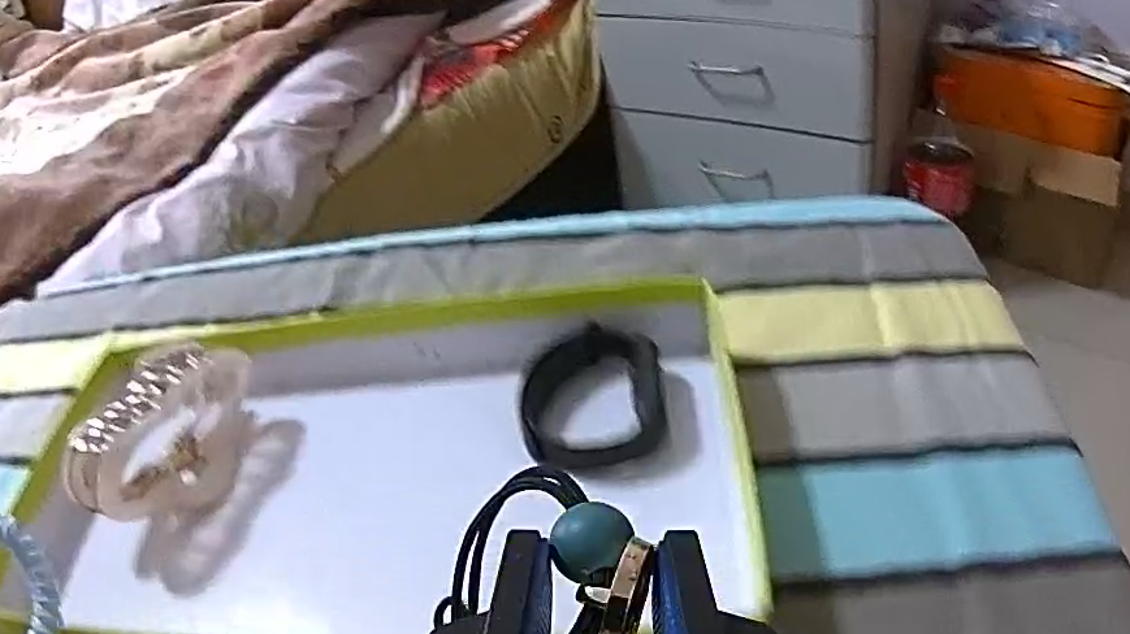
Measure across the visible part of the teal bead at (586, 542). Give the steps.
Real span ≈ 1.3 cm
Endpoints: (568, 577), (607, 504)
Span in pixels = √((607 - 568)² + (577 - 504)²) = 83 px
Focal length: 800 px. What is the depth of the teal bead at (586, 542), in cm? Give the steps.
Depth = focal length · real span / span in pixels = 800 · 1.3 / 83 = 12.5 cm
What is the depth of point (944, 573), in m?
0.226
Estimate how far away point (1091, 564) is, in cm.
21.6
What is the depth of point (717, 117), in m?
1.020
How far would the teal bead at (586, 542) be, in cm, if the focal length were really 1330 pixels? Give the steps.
Depth = focal length · real span / span in pixels = 1330 · 1.3 / 83 = 20.8 cm
